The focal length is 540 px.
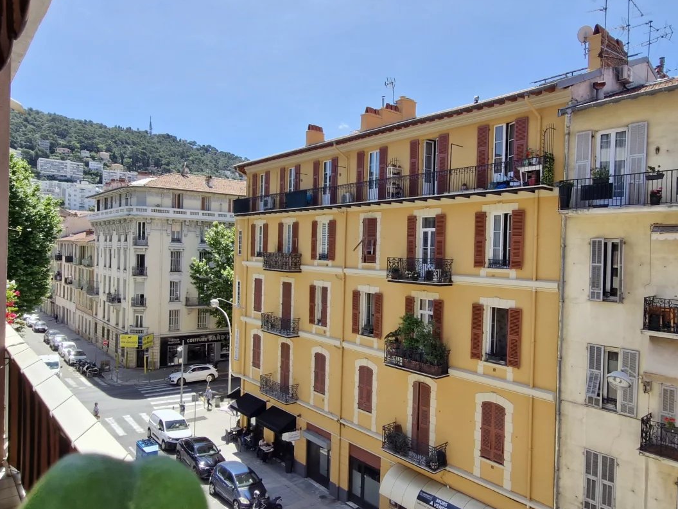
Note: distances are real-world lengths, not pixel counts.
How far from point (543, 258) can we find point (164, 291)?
2982 cm

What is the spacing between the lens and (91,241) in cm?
4643

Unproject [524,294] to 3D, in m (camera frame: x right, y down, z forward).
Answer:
(4.85, 1.03, 13.63)

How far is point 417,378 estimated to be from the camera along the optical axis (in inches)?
648

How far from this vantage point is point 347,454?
757 inches

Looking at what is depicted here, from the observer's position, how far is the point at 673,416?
10956 mm

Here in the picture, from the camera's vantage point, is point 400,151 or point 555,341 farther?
point 400,151

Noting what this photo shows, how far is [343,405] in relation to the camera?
19.4m

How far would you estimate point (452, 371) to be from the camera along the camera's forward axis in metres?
15.3

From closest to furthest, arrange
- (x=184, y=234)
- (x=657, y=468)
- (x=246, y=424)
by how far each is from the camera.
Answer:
(x=657, y=468) → (x=246, y=424) → (x=184, y=234)

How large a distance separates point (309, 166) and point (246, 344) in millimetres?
9021

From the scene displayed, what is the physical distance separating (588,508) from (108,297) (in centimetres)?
3608

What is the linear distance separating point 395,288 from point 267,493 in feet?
29.3

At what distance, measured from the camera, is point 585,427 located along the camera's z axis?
12292mm

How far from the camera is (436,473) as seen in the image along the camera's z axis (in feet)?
50.9

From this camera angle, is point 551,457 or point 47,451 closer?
point 47,451

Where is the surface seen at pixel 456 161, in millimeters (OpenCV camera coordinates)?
(3590, -2793, 15954)

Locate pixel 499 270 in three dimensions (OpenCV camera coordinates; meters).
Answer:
(4.39, 0.45, 14.25)

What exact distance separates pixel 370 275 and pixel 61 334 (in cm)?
3860

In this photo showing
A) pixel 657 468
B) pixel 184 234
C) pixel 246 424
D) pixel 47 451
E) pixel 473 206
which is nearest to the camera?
pixel 47 451

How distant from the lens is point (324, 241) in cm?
2100

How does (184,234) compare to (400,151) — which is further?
(184,234)

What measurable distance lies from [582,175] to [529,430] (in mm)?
6529
